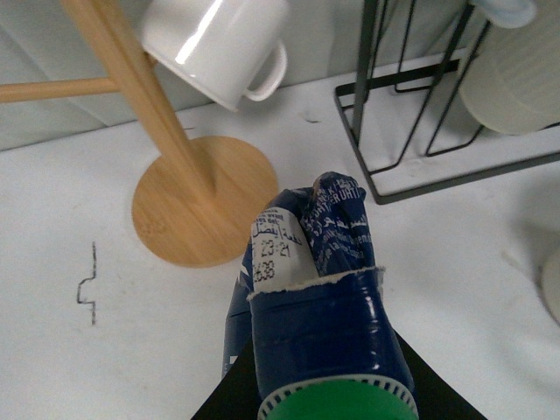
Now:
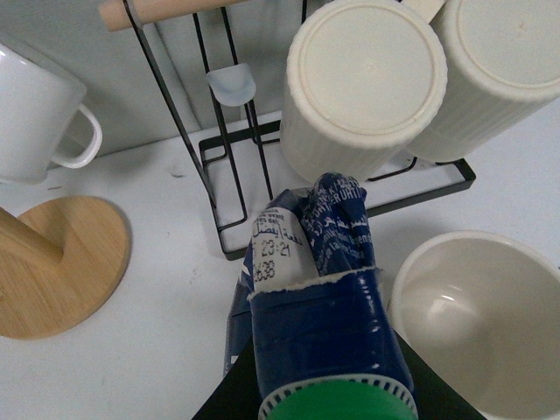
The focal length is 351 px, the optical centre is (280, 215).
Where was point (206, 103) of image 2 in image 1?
[349, 47]
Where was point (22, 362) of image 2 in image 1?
[189, 287]
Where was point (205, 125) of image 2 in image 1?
[337, 72]
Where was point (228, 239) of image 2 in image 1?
[377, 184]
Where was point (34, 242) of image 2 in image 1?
[203, 175]
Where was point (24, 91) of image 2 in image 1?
[258, 14]
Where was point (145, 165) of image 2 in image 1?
[277, 110]
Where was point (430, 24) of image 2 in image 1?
out of view
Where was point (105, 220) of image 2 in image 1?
[251, 160]
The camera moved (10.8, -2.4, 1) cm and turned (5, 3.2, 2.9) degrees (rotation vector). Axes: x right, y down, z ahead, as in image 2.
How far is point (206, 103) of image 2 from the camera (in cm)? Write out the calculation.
In image 1: (349, 47)
Lens distortion: small
Without the rotation = (349, 47) rotated by (-5, -3.2, -2.9) degrees = (319, 82)
Shift in x = 319 - 206 = 113 px
Pixels from centre = 319 - 280 = 39 px
Depth = (focal length · move right - pixels from centre · move ahead) / shift = (351 · 10.8 - 39 · 1) / 113 = (3790.8 - 39) / 113 = 3751.8 / 113 = 33.2 cm
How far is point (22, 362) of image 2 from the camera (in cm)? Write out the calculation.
In image 1: (189, 287)
Lens distortion: small
Without the rotation = (189, 287) rotated by (-5, -3.2, -2.9) degrees = (170, 326)
Shift in x = 170 - 22 = 148 px
Pixels from centre = 170 - 280 = -110 px
Depth = (focal length · move right - pixels from centre · move ahead) / shift = (351 · 10.8 - (-110) · 1) / 148 = (3790.8 - (-110)) / 148 = 3900.8 / 148 = 26.4 cm
